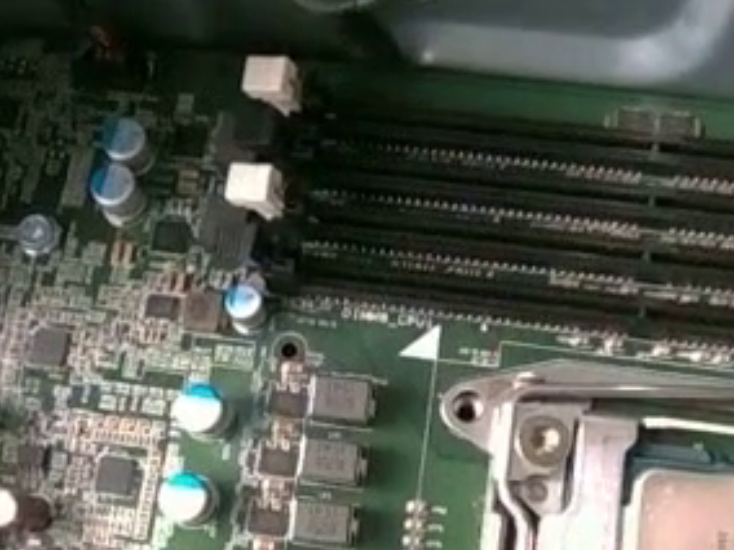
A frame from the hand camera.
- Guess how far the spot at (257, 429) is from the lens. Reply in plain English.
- The spot at (257, 429) sits about 17.6 centimeters away.
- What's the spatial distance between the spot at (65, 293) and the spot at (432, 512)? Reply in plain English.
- It comes to 7.7 centimeters.
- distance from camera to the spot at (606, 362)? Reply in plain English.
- That's 17.7 centimeters.
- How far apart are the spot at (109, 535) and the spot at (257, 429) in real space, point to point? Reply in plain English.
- About 3.1 centimeters apart.
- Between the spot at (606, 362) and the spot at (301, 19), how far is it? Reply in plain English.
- roughly 8.3 centimeters
